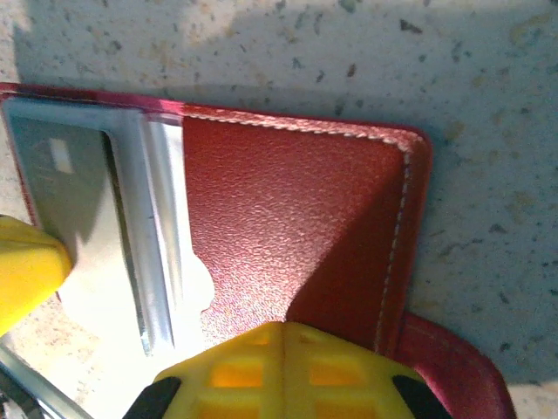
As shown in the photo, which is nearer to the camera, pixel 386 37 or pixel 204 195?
pixel 386 37

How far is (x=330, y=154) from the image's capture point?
2.71 inches

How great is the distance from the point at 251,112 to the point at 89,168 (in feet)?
0.19

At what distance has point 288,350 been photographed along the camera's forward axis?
7.3cm

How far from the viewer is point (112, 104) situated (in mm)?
102

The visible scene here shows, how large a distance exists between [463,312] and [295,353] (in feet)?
0.12

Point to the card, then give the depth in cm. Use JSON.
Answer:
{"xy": [61, 175], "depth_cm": 11.3}

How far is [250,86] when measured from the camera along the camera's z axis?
0.257ft

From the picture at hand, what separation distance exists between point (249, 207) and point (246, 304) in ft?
0.10

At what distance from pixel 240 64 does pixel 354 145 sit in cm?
3.4

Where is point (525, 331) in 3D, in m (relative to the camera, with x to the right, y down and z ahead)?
(0.047, 0.023, 0.065)

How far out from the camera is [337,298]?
0.08 meters

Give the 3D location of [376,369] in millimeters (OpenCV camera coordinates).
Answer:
(18, 30, 65)

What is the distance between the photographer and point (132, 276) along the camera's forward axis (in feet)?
0.37

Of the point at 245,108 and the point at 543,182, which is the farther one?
the point at 245,108

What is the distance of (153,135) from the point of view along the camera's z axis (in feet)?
0.31

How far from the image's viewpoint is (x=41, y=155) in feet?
0.38

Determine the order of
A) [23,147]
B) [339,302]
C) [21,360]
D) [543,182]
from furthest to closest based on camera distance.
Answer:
[21,360] > [23,147] > [339,302] > [543,182]
